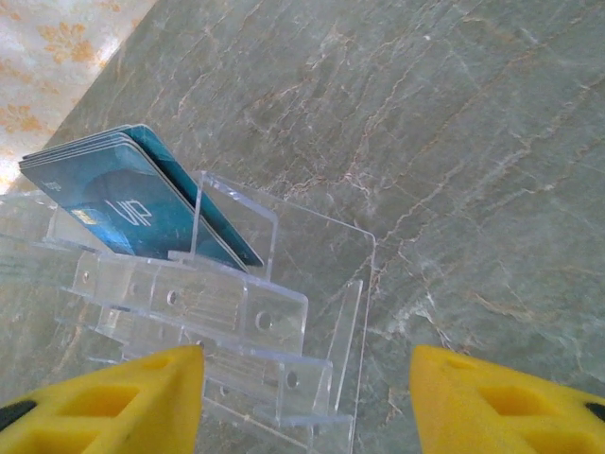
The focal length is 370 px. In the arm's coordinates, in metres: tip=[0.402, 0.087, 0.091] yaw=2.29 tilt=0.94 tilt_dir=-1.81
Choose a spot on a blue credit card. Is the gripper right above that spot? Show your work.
Blue credit card: pixel (112, 188)
Spot straight below the gripper: (421, 349)
Error right in the image ~ -0.050 m
Error up in the image ~ 0.049 m
Image right, in the arm's axes = (cos(yaw), sin(yaw)) = (cos(2.29), sin(2.29)) = (-0.659, 0.752)
Image up, in the arm's axes = (-sin(yaw), cos(yaw)) = (-0.752, -0.659)
Move = error right * image right + error up * image up = -0.050 * (-0.659, 0.752) + 0.049 * (-0.752, -0.659) = (-0.004, -0.070) m
Target = tip + move = (0.402, 0.087) + (-0.004, -0.070) = (0.398, 0.017) m
Length of the move = sqrt((-0.004)**2 + (-0.070)**2) = 0.070 m
Lined up (within 0.02 m)? 0.070 >= 0.02, so no
